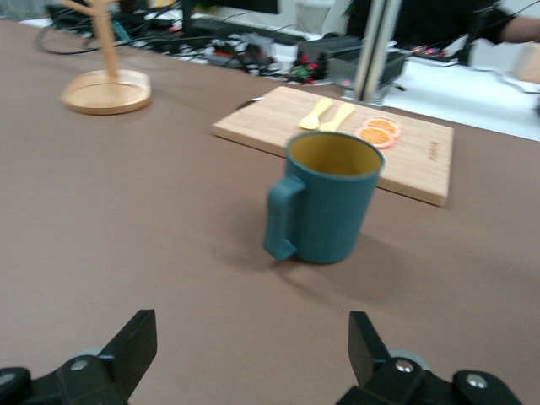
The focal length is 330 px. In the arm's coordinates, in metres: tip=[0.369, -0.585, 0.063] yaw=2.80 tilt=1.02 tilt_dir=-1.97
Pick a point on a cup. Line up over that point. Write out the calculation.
Cup: pixel (319, 202)
Going straight down, the gripper lands at: (247, 393)
Error right in the picture: about 0.048 m
Error up in the picture: about 0.110 m
Picture right, in the arm's axes = (cos(yaw), sin(yaw)) = (cos(2.80), sin(2.80)) = (-0.942, 0.335)
Picture up, in the arm's axes = (-sin(yaw), cos(yaw)) = (-0.335, -0.942)
Move = error right * picture right + error up * picture up = 0.048 * (-0.942, 0.335) + 0.110 * (-0.335, -0.942) = (-0.082, -0.088) m
Goal = tip + move = (0.369, -0.585) + (-0.082, -0.088) = (0.287, -0.673) m
Length of the move = sqrt((-0.082)^2 + (-0.088)^2) = 0.120 m
Lined up already (within 0.02 m)? 0.120 >= 0.02, so no
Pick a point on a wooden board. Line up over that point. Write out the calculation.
Wooden board: pixel (417, 168)
Going straight down, the gripper lands at: (247, 393)
Error right in the picture: about 0.209 m
Error up in the picture: about 0.279 m
Picture right, in the arm's axes = (cos(yaw), sin(yaw)) = (cos(2.80), sin(2.80)) = (-0.942, 0.335)
Picture up, in the arm's axes = (-sin(yaw), cos(yaw)) = (-0.335, -0.942)
Move = error right * picture right + error up * picture up = 0.209 * (-0.942, 0.335) + 0.279 * (-0.335, -0.942) = (-0.290, -0.193) m
Goal = tip + move = (0.369, -0.585) + (-0.290, -0.193) = (0.079, -0.778) m
Length of the move = sqrt((-0.290)^2 + (-0.193)^2) = 0.348 m
Lined up already (within 0.02 m)? 0.348 >= 0.02, so no
